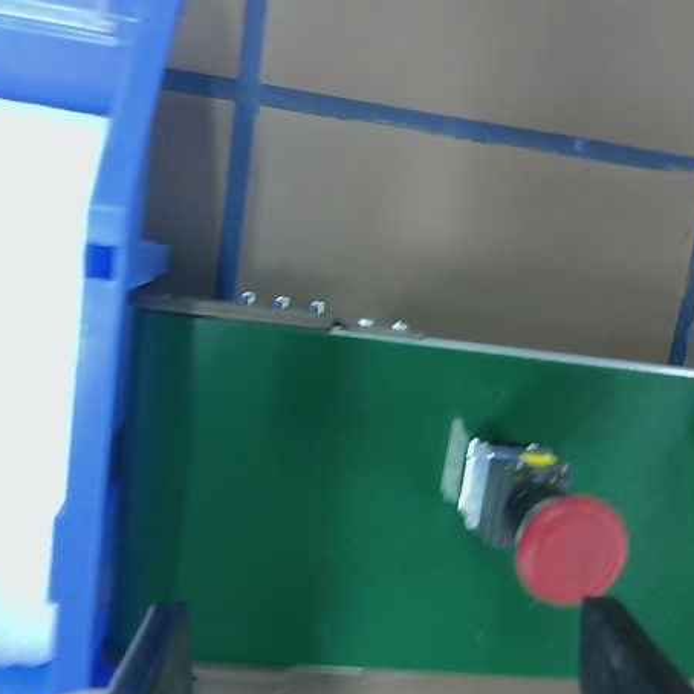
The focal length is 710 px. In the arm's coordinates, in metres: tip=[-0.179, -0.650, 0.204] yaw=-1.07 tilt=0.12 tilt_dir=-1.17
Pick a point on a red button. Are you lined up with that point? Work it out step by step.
Red button: pixel (570, 554)
Spot straight below the gripper: (317, 468)
Offset right in the picture ≈ 0.086 m
Offset up in the picture ≈ -0.023 m
Picture right, in the arm's axes = (cos(yaw), sin(yaw)) = (cos(-1.07), sin(-1.07)) = (0.480, -0.877)
Picture up, in the arm's axes = (-sin(yaw), cos(yaw)) = (0.877, 0.480)
Move = offset right × picture right + offset up × picture up = 0.086 × (0.480, -0.877) + (-0.023) × (0.877, 0.480) = (0.021, -0.086) m
New position = tip + move = (-0.179, -0.650) + (0.021, -0.086) = (-0.158, -0.736) m
Length of the move = √(0.021² + (-0.086)²) = 0.089 m
Lined up (within 0.02 m)? 0.089 ≥ 0.02, so no
